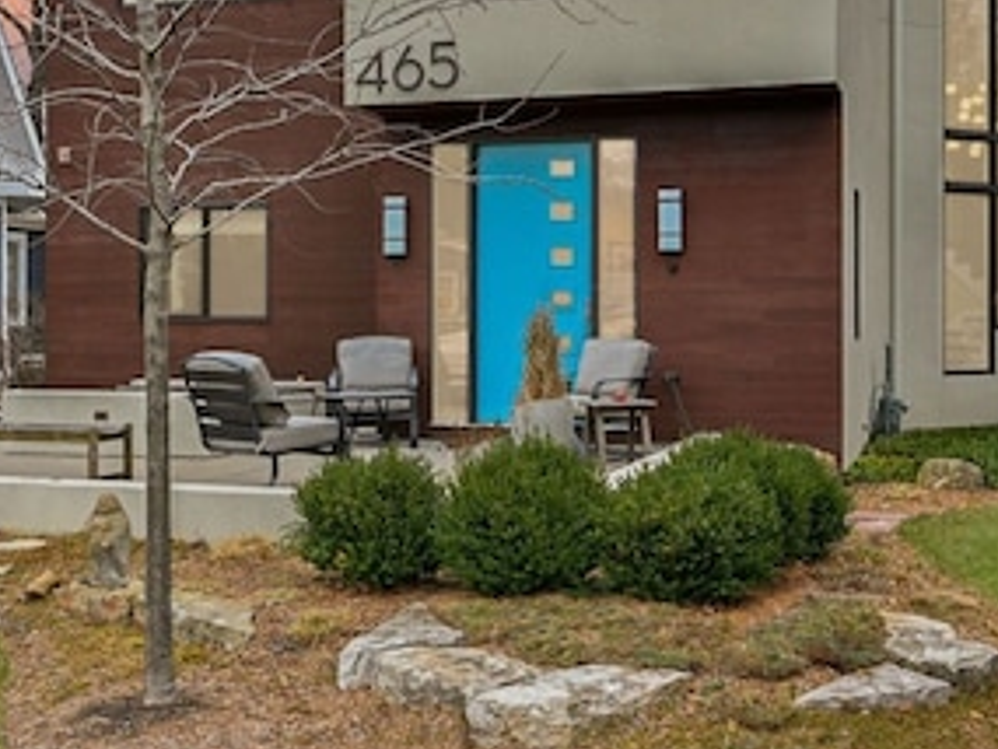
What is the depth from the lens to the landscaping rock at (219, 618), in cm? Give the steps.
Edge pixels: (172, 614), (256, 630)
True size across the view ≈ 39.5 cm
Apparent size = sqrt((256 - 172)^2 + (630 - 614)^2) = 86 px
Focal length ≈ 1520 px
Distance from the camera = focal length * true size / apparent size = 1520 * 39.5 / 86 = 698.1 cm
